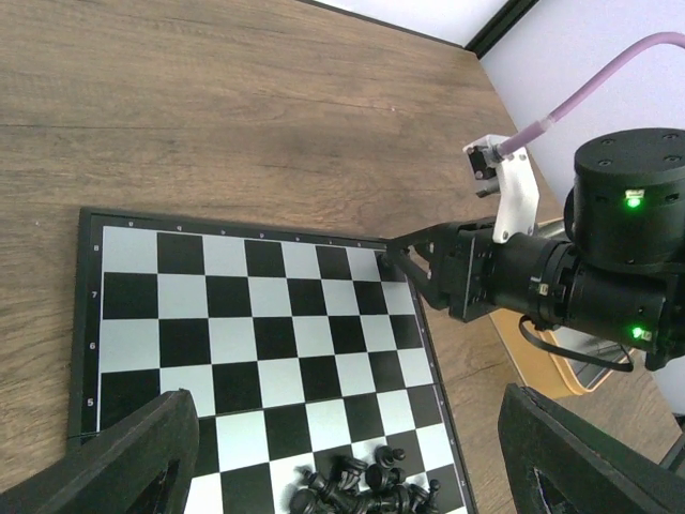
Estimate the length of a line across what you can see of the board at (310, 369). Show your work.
Real size: about 28.0 cm
Edges: (72, 356), (440, 377)
Apparent size = sqrt((440 - 72)^2 + (377 - 356)^2) = 369 px
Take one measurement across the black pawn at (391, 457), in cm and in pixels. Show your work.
Real size: about 2.2 cm
Edges: (375, 457), (405, 457)
Apparent size = 405 - 375 = 30 px
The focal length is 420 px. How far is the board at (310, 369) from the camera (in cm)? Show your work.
Depth = focal length * real size / apparent size = 420 * 28.0 / 369 = 31.9 cm
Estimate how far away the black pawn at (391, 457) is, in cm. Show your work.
Depth = focal length * real size / apparent size = 420 * 2.2 / 30 = 30.8 cm
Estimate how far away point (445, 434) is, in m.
0.350
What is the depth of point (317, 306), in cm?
33.5
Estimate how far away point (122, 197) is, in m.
0.306
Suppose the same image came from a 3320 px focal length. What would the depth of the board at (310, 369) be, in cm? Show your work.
Depth = focal length * real size / apparent size = 3320 * 28.0 / 369 = 251.9 cm
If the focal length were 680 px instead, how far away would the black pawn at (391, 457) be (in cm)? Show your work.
Depth = focal length * real size / apparent size = 680 * 2.2 / 30 = 49.9 cm
